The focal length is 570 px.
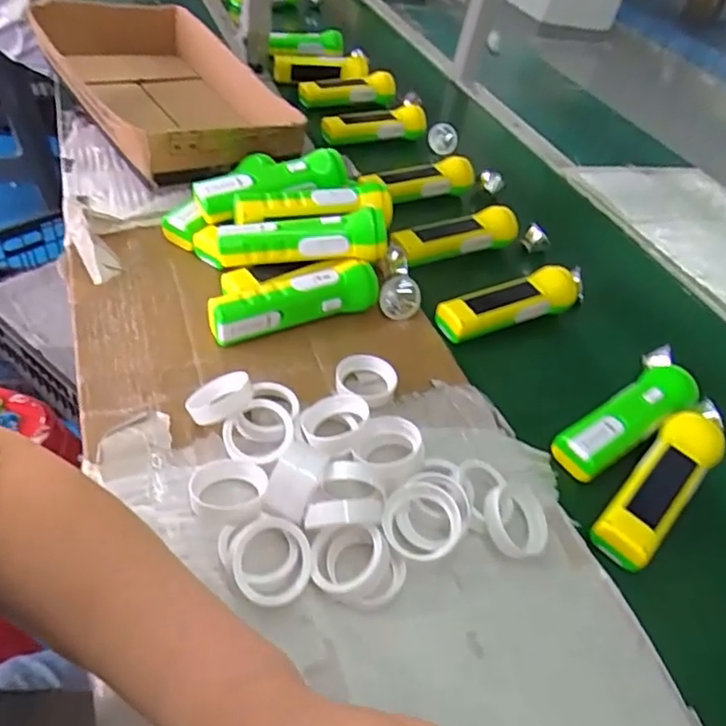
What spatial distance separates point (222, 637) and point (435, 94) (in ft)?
3.467

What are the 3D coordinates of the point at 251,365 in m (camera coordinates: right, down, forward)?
(-0.100, 0.002, 0.517)

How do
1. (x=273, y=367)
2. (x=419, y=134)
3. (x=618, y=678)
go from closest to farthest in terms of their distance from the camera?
(x=618, y=678) → (x=273, y=367) → (x=419, y=134)

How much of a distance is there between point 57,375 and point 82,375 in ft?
2.278

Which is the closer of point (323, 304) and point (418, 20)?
point (323, 304)

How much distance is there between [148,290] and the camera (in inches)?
22.16

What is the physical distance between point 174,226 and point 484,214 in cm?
34.1

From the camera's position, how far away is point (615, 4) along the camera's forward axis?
2.117m

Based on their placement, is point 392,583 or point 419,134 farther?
point 419,134

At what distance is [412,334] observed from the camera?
0.576 metres

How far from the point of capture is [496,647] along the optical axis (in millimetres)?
368

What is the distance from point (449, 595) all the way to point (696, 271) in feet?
1.654

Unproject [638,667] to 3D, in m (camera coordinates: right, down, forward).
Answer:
(0.176, 0.194, 0.364)

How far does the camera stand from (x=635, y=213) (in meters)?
0.750

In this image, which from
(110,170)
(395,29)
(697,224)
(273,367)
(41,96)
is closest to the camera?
(273,367)

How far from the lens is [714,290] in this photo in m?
0.644

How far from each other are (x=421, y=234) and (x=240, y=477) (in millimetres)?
371

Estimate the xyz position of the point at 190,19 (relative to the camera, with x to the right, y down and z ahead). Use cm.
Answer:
(-22.8, -45.4, 76.4)

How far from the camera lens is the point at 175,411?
0.458 m

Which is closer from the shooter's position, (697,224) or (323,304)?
(323,304)

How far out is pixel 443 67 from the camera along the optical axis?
3.344 feet

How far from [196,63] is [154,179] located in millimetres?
290

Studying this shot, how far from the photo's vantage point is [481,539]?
0.413 metres
